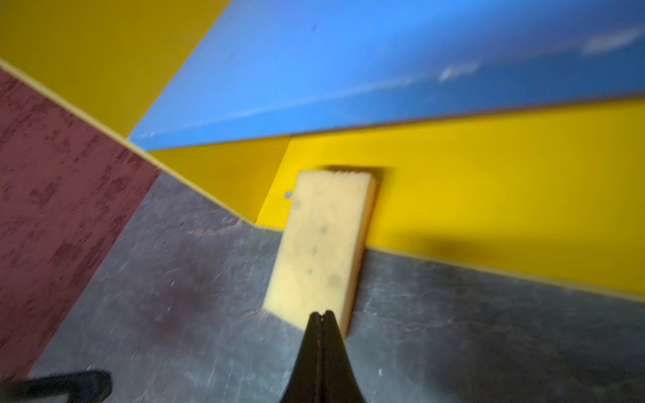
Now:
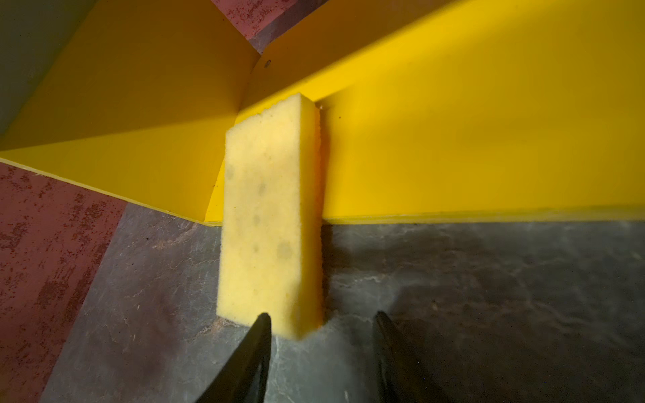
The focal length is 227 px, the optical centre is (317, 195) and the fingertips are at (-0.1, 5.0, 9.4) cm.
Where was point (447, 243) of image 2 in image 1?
[462, 281]
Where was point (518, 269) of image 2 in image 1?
[506, 305]
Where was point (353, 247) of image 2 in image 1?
[392, 270]
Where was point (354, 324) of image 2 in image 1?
[389, 325]
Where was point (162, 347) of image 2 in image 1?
[203, 321]
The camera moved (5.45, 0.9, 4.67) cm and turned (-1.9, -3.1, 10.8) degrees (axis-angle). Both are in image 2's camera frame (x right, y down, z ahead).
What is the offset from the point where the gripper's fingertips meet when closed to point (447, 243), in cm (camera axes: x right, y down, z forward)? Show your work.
Match in image 1: (462, 281)
Lens distortion: small
Corrected for the turn = (462, 281) rotated by (1.9, 3.1, -10.8) degrees = (492, 245)
Shift in x = 492 - 447 = 45 px
Pixels from centre = 492 - 317 = 175 px
Depth = (focal length * move right - pixels from centre * move ahead) / shift = (227 * 5.45 - 175 * 4.67) / 45 = (1237.15 - 817.25) / 45 = 419.9 / 45 = 9.3 cm
Right of the camera ≈ 5.3 cm
Down from the camera ≈ 1.8 cm
From the fingertips = (right, down, depth) - fingertips = (5.3, 1.8, 9.3) - (-0.1, 5.0, 9.4) = (5.4, -3.2, -0.1) cm
If I closed now, would that point be between the fingertips? no
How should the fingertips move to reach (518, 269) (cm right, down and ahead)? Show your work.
Match in image 1: (506, 305)
Lens distortion: small
Corrected for the turn = (506, 305) rotated by (1.9, 3.1, -10.8) degrees = (543, 262)
Shift in x = 543 - 518 = 25 px
Pixels from centre = 543 - 317 = 226 px
Depth = (focal length * move right - pixels from centre * move ahead) / shift = (227 * 5.45 - 226 * 4.67) / 25 = (1237.15 - 1055.42) / 25 = 181.73 / 25 = 7.3 cm
Right of the camera ≈ 6.5 cm
Down from the camera ≈ 2.2 cm
From the fingertips = (right, down, depth) - fingertips = (6.5, 2.2, 7.3) - (-0.1, 5.0, 9.4) = (6.6, -2.8, -2.1) cm
If I closed now, would that point be between the fingertips? no
